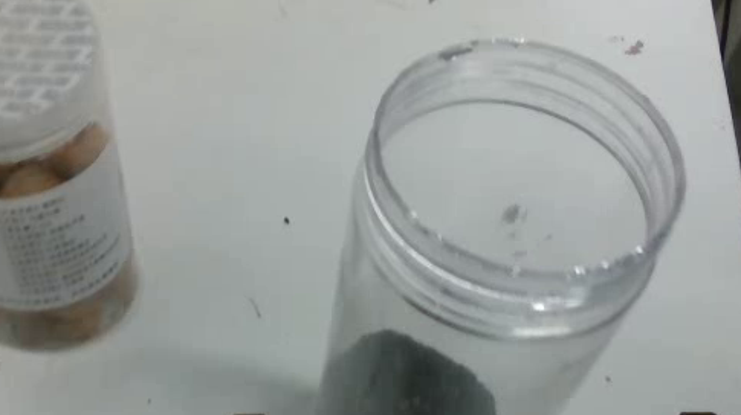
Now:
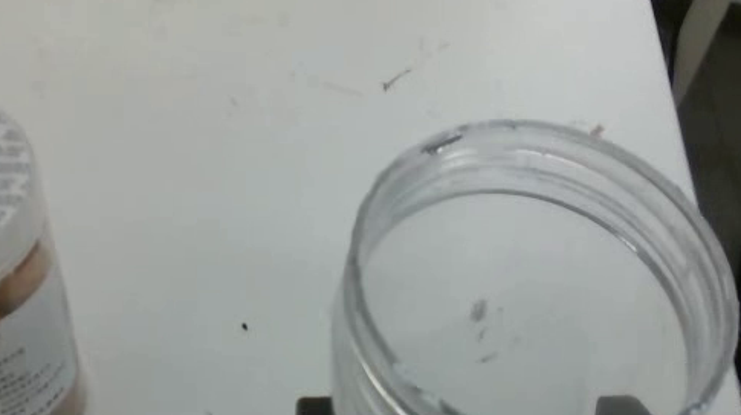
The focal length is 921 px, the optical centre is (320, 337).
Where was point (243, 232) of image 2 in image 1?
[288, 134]
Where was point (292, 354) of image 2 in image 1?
[331, 249]
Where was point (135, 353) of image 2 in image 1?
[183, 242]
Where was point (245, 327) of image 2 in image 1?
[286, 221]
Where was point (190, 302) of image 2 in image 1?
[236, 198]
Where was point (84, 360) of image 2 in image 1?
[137, 247]
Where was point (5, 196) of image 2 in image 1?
[71, 64]
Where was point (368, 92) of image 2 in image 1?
[414, 4]
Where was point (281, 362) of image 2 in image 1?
[321, 255]
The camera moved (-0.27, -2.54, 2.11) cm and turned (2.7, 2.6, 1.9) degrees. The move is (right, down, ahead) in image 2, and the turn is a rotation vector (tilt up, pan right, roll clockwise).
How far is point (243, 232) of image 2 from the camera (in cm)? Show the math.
Match in image 1: (288, 134)
Lens distortion: small
Without the rotation = (288, 134) rotated by (-2.7, -2.6, -1.9) degrees = (241, 180)
Shift in y = 180 − 232 = -52 px
Pixels from centre = 180 − 337 = -157 px
Depth = (focal length × move down − pixels from centre × move ahead) / shift = (921 × (-2.54) − (-157) × 2.11) / (-52) = (-2339.34 − (-331.27)) / (-52) = -2008.07 / (-52) = 38.6 cm
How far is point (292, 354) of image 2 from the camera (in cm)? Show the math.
Match in image 1: (331, 249)
Lens distortion: small
Without the rotation = (331, 249) rotated by (-2.7, -2.6, -1.9) degrees = (287, 293)
Shift in y = 293 − 354 = -61 px
Pixels from centre = 293 − 337 = -44 px
Depth = (focal length × move down − pixels from centre × move ahead) / shift = (921 × (-2.54) − (-44) × 2.11) / (-61) = (-2339.34 − (-92.84)) / (-61) = -2246.5 / (-61) = 36.8 cm
